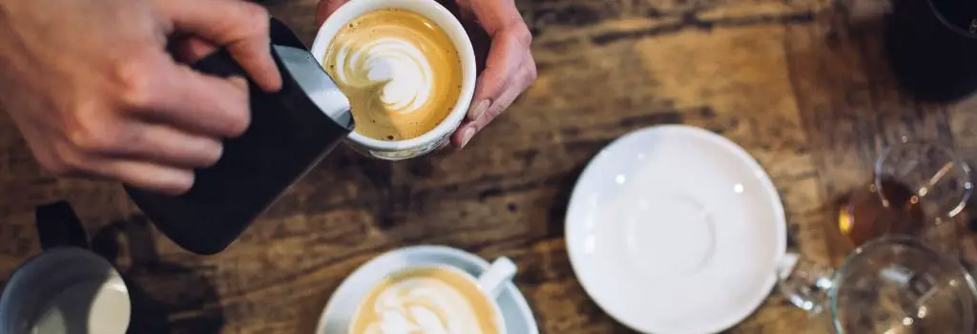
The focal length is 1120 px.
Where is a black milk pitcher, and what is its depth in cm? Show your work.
Location: (257, 150)
Opposite edges: (178, 243), (322, 68)
Span in the image = √((322 − 178)² + (243 − 68)²) = 227 px
Physical span ≈ 10.9 cm
Depth = focal length × physical span / span in the image = 1120 × 10.9 / 227 = 53.8 cm
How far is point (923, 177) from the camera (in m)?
0.753
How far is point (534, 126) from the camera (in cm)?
72.8
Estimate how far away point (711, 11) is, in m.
0.755
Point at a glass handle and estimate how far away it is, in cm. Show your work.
Location: (804, 281)
Opposite edges: (782, 258), (823, 303)
Span in the image = √((823 − 782)² + (303 − 258)²) = 61 px
Physical span ≈ 4.0 cm
Depth = focal length × physical span / span in the image = 1120 × 4.0 / 61 = 73.4 cm
